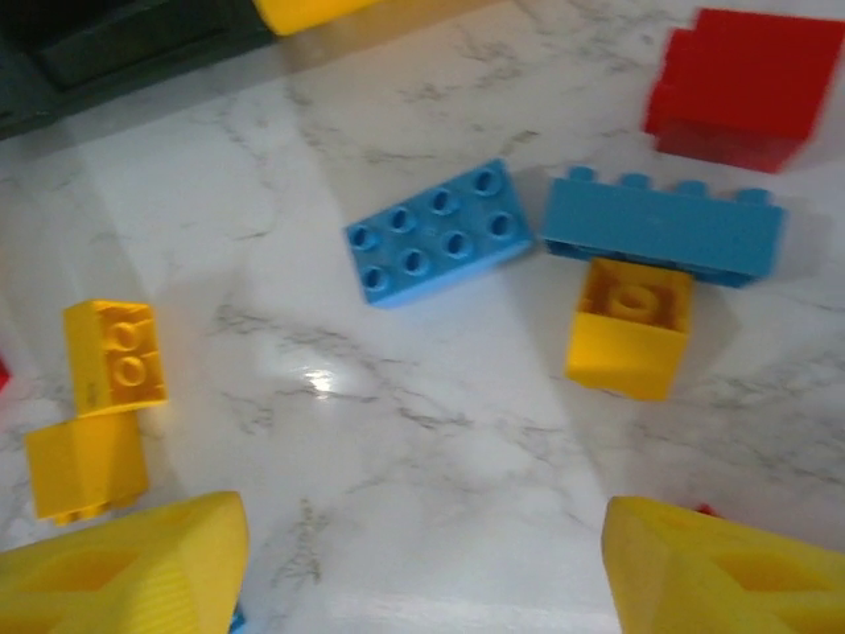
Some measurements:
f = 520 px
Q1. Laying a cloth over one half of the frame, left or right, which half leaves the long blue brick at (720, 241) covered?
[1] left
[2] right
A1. 2

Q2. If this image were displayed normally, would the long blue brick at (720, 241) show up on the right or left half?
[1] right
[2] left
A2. 1

